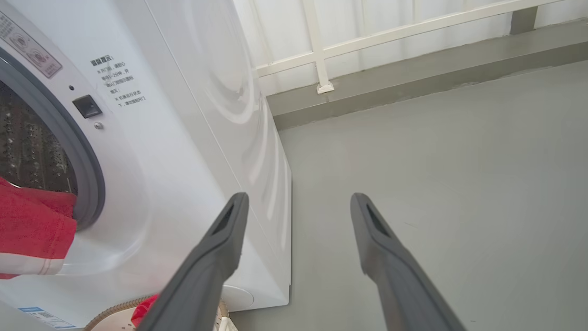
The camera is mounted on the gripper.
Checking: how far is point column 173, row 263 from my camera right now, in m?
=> 0.400 m or so.
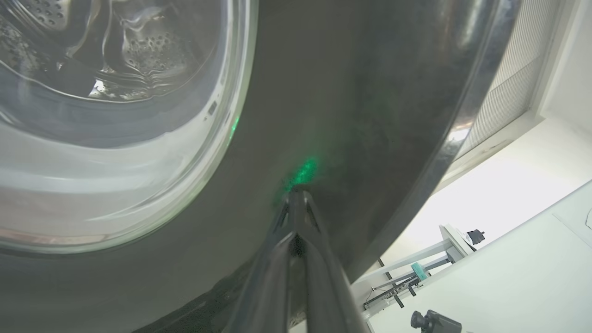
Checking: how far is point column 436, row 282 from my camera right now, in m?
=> 1.046 m or so.
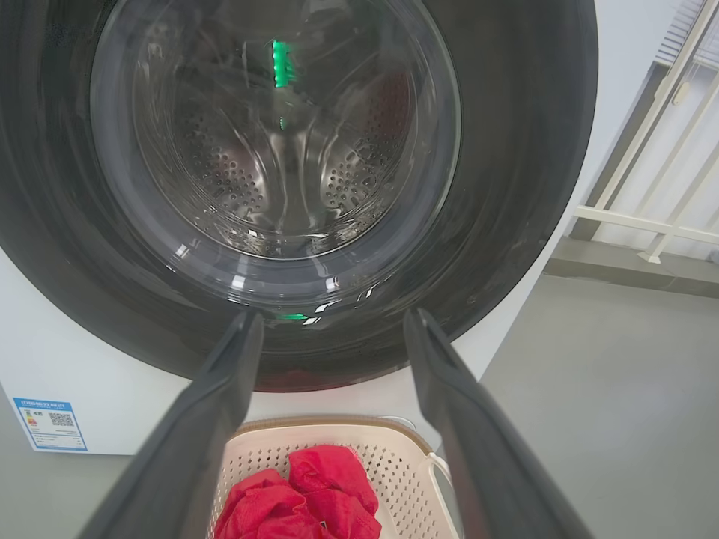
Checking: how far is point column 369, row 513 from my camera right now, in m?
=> 0.442 m or so.
